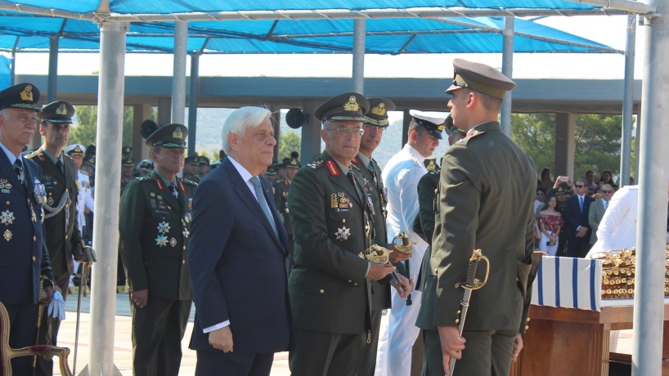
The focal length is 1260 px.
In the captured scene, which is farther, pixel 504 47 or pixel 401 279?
pixel 504 47

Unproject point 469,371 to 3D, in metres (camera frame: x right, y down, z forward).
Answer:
(0.58, 0.78, 5.34)

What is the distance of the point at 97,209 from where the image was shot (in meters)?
9.21

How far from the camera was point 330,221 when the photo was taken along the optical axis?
611 cm

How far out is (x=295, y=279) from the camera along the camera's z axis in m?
6.11

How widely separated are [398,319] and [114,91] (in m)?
2.71

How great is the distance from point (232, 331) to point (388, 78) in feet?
71.3

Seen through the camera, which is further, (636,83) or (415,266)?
(636,83)

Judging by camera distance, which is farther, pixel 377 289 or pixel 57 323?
pixel 57 323

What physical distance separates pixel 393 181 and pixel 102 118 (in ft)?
7.64

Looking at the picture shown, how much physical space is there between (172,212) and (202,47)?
1332 centimetres

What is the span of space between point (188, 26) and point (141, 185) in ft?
28.4

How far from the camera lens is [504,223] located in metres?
5.38

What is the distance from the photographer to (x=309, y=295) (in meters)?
6.01

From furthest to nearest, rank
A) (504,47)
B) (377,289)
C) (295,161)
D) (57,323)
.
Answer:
(295,161)
(504,47)
(57,323)
(377,289)

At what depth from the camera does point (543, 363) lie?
29.3 ft

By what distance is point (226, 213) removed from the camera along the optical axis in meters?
5.37

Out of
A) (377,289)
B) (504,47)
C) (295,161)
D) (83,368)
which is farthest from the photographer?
(295,161)

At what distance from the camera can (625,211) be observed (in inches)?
389

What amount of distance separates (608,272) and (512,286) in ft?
11.0

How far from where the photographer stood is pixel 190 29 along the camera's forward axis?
55.4 feet

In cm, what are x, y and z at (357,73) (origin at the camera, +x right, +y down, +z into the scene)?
(29, -144, 1583)

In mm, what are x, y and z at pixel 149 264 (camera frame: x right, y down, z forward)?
(-1186, 490, 8052)
